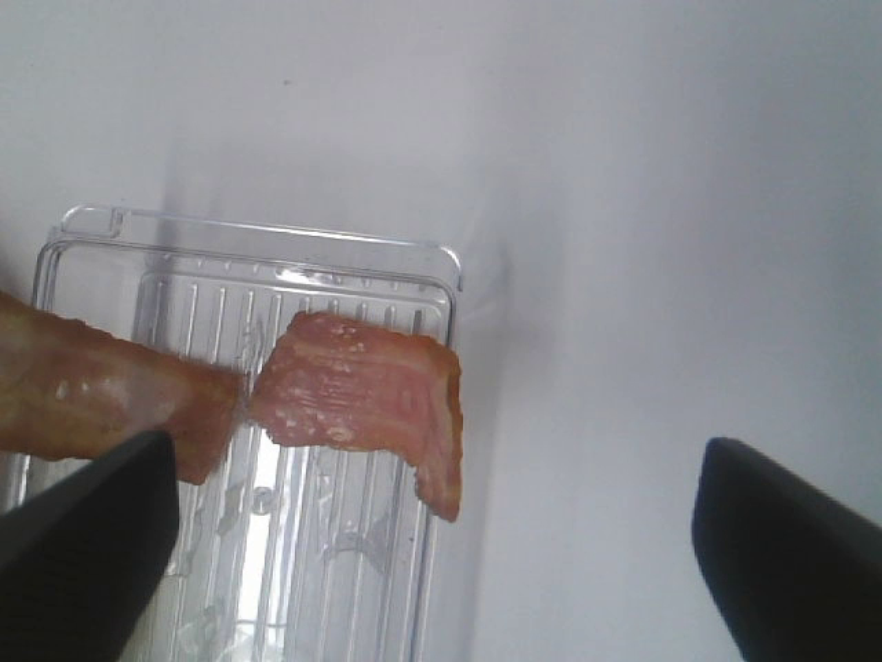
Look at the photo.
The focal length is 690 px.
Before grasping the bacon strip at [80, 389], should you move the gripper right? No
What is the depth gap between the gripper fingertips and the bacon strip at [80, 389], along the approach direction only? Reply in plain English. About 10.5cm along the axis.
